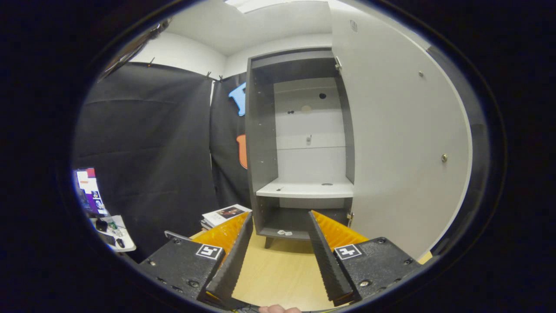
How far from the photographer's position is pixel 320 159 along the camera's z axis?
0.689m

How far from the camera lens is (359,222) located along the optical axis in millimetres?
320

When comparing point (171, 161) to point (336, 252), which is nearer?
point (336, 252)

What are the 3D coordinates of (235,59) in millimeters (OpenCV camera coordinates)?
(-517, -1330, 1179)

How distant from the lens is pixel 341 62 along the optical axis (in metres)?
0.333

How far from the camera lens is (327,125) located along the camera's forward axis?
0.662 meters

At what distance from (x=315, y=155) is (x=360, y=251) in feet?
2.152

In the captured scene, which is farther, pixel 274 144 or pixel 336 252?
pixel 274 144

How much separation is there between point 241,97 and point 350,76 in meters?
0.967

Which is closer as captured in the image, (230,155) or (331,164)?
(331,164)

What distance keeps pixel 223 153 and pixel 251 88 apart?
0.758 m

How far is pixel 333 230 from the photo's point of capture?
0.332 feet

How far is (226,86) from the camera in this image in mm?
1112

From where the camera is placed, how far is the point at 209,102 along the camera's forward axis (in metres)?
1.080

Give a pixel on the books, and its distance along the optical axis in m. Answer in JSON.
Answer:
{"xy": [226, 213], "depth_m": 0.735}

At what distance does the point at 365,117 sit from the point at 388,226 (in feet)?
0.937

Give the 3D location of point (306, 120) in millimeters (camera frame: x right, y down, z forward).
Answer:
(140, -232, 692)

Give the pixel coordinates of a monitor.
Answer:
(89,191)

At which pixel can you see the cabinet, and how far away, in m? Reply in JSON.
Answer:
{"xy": [260, 151], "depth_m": 0.562}

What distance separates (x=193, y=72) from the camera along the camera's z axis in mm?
861
